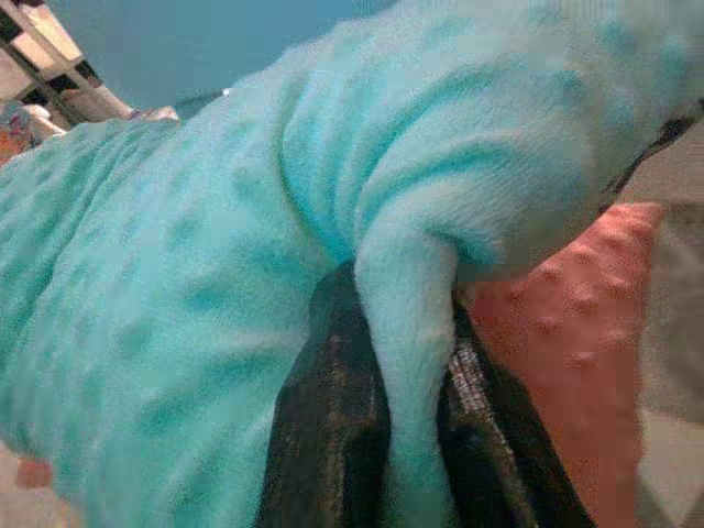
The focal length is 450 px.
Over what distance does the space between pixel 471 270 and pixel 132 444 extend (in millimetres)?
78

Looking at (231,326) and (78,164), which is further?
(78,164)

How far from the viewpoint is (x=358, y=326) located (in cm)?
6.8

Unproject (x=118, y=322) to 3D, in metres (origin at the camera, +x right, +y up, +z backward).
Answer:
(-0.055, -0.014, -0.105)

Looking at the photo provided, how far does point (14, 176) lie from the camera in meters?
0.211

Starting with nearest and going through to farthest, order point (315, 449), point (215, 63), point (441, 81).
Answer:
point (315, 449)
point (441, 81)
point (215, 63)

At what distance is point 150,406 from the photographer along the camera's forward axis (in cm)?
9.1

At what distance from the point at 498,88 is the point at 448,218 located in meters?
0.027

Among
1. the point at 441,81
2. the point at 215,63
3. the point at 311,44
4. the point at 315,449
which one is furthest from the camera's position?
the point at 215,63

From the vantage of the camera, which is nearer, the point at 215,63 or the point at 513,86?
the point at 513,86

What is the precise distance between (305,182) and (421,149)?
1.32 inches

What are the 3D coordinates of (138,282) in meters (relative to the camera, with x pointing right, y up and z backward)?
(-0.052, -0.004, -0.107)

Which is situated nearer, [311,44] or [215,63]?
[311,44]

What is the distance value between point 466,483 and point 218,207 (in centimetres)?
7.8

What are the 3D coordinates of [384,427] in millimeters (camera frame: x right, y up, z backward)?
(4, -22, -60)

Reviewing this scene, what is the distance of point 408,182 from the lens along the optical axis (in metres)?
0.074

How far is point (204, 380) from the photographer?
0.090m

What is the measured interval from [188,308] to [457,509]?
0.066m

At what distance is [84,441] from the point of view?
0.111 meters

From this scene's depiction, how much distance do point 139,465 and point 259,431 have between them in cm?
3.0

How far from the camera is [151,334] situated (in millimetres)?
98

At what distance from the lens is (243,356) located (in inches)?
3.57

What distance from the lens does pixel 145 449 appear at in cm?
9.1
